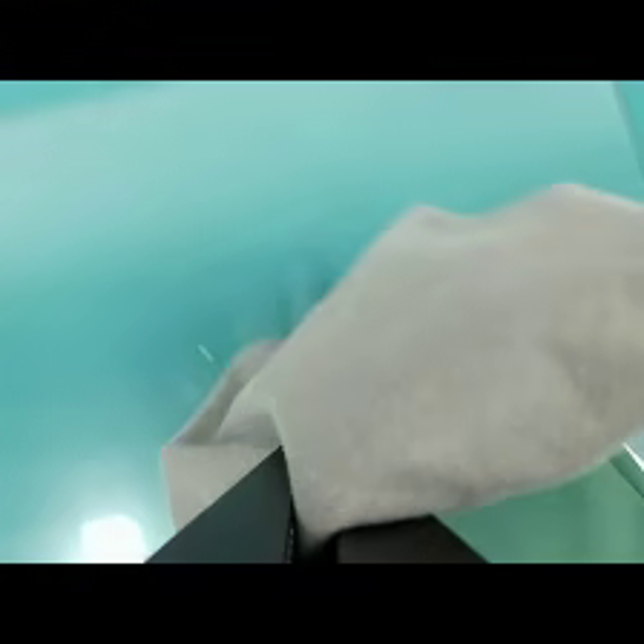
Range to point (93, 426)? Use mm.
503
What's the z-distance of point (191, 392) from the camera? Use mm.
495
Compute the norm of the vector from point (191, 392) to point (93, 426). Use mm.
81
